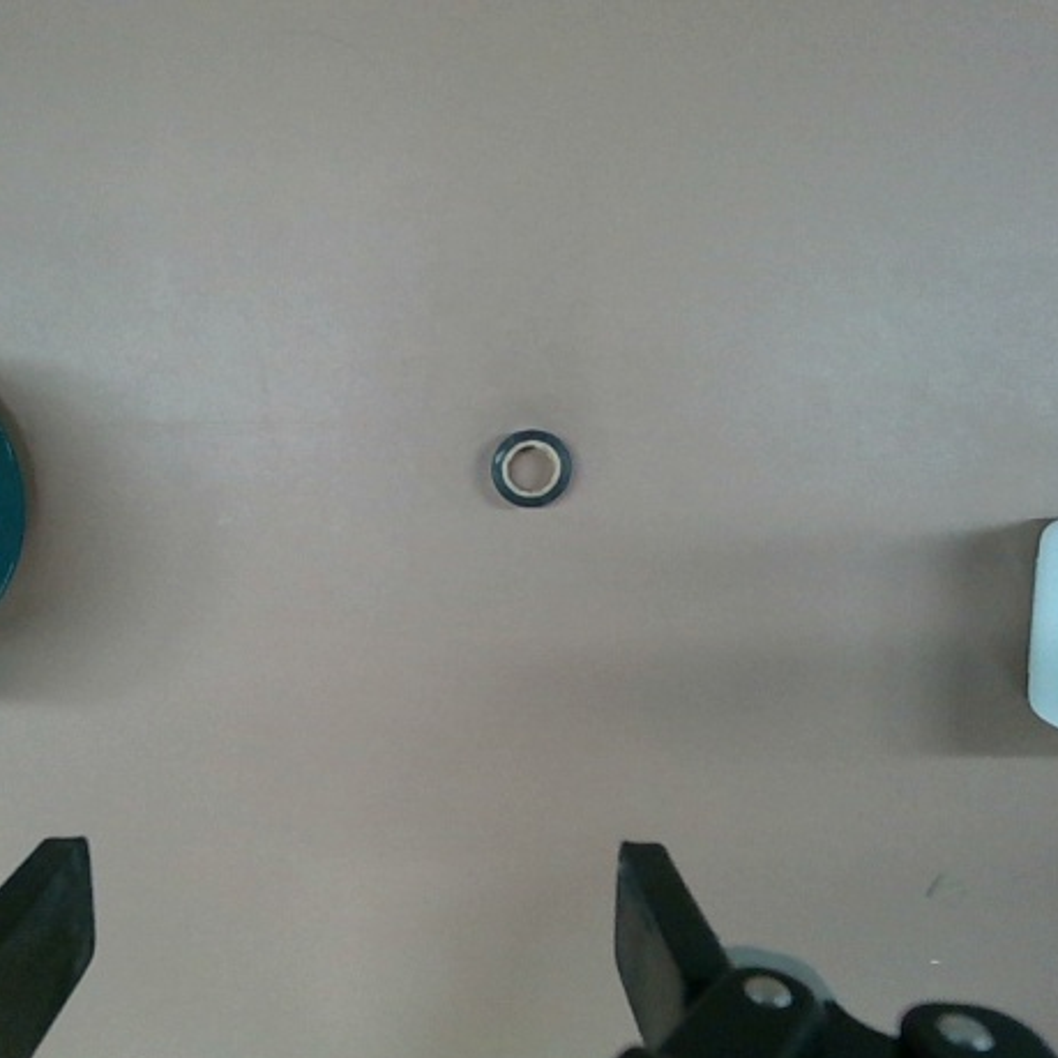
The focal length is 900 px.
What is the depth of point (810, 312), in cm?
59.2
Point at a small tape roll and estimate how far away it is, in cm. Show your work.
Position in the image: (519, 443)
Edges: (492, 467), (572, 467)
Span in the image = 572 - 492 = 80 px
True span: about 5.4 cm
Depth = focal length * true span / span in the image = 900 * 5.4 / 80 = 60.8 cm
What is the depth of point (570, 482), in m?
0.612
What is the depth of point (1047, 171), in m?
0.576
